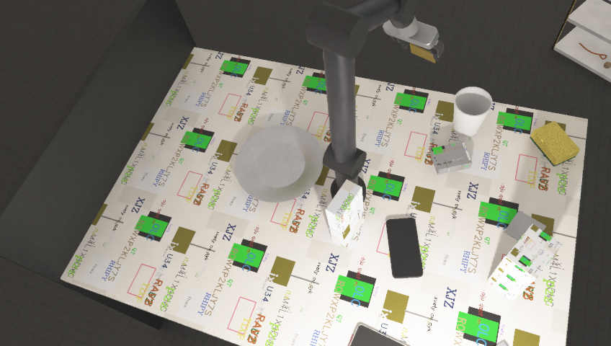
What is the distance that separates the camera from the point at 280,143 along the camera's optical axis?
131.9 centimetres

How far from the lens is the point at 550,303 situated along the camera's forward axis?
1.03 meters

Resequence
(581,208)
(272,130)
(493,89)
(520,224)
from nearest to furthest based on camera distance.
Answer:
(520,224) → (272,130) → (581,208) → (493,89)

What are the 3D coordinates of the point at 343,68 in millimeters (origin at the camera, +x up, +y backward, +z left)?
(174, -779, -63)

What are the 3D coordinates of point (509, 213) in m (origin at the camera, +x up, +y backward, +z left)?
(-0.097, -1.138, -0.495)

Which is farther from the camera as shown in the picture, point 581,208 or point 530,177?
point 581,208

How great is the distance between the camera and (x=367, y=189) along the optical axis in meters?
1.22

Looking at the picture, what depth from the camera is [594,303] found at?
161.9 cm

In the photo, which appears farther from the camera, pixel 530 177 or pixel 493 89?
pixel 493 89

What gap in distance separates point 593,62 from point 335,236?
1.66 m

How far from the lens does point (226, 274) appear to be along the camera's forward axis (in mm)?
1159

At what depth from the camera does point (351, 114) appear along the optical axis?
89.7cm

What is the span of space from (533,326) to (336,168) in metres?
0.54

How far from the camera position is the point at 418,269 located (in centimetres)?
109.3

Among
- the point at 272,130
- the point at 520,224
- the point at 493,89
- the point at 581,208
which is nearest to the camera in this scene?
the point at 520,224

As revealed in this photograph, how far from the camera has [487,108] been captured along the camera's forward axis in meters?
1.19

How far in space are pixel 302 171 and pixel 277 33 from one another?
1381mm

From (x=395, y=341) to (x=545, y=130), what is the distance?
0.65 metres

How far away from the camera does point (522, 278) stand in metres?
0.92

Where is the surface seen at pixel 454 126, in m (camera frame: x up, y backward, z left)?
(0.124, -1.255, -0.397)

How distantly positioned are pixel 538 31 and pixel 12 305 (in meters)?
2.60

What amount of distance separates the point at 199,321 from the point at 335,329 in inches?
12.71
